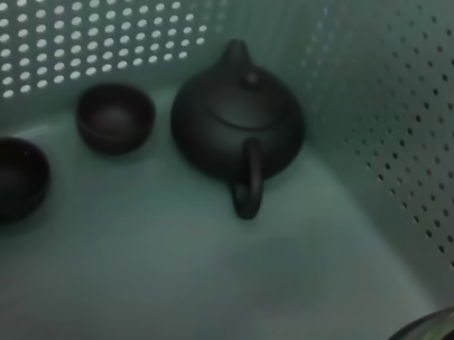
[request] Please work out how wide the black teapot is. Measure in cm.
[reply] Approximately 8.2 cm.
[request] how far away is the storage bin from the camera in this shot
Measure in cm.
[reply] Approximately 39.1 cm.
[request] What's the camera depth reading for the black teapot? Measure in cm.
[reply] Approximately 40.9 cm.
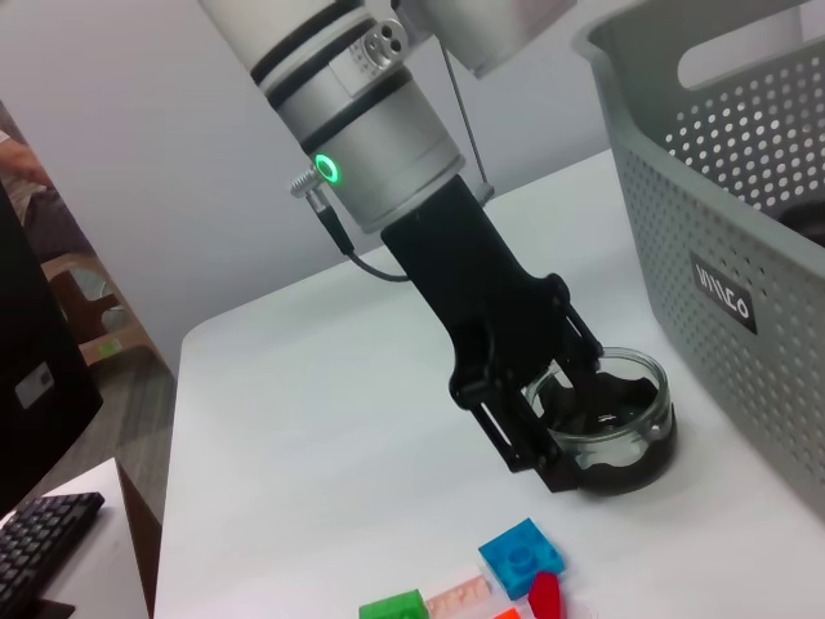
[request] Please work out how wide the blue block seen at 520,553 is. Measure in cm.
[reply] Approximately 3.0 cm.
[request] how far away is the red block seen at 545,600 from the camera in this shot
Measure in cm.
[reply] Approximately 35.8 cm.
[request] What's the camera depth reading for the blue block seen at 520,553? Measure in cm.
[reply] Approximately 38.8 cm.
